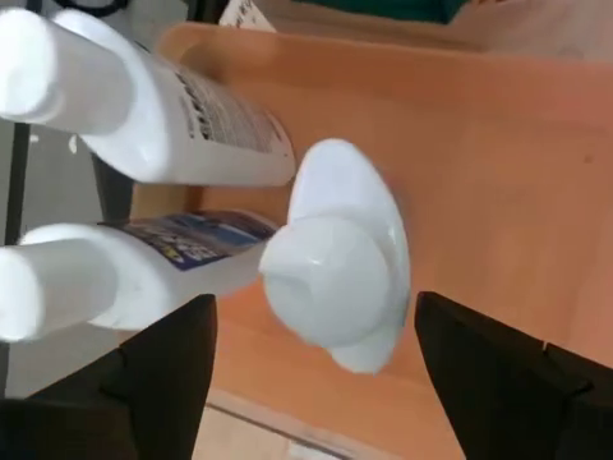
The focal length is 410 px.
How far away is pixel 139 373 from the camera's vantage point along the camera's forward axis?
0.204ft

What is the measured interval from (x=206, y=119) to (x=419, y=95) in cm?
14.1

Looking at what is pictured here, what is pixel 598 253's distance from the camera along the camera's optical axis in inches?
9.15

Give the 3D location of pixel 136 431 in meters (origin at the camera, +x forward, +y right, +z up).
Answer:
(0.058, -0.025, -0.030)

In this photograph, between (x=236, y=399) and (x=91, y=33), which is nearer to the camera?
(x=91, y=33)

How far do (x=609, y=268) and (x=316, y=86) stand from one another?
19.2cm

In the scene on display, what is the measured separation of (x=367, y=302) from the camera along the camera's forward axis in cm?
10.5

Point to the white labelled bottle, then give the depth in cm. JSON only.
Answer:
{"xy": [328, 277], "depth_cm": 10.3}

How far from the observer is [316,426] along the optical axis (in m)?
0.203

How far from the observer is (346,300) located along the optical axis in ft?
0.342

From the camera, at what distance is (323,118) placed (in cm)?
26.1

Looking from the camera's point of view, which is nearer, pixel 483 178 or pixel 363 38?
pixel 363 38

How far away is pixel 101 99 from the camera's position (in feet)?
0.360

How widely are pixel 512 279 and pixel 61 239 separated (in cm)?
22.9

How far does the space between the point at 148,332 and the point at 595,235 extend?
0.241 meters

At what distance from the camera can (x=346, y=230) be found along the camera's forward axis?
106 millimetres

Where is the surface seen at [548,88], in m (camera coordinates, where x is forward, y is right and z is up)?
(0.200, 0.112, 0.066)

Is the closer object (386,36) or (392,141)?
(386,36)
